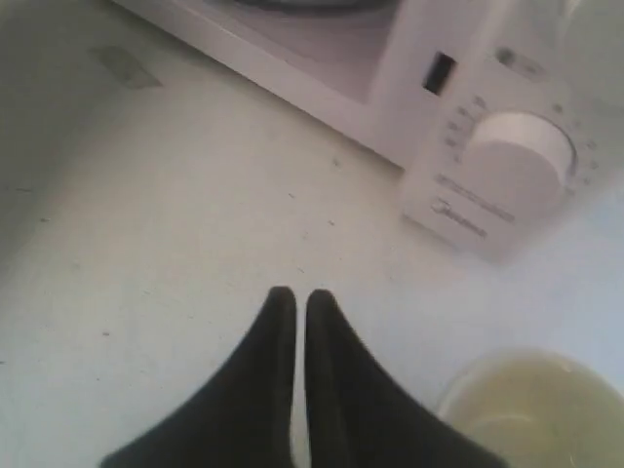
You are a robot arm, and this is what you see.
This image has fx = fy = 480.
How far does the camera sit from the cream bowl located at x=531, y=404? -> 262 mm.
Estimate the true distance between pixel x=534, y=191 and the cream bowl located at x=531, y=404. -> 118 mm.
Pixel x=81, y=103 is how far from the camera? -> 349 mm.
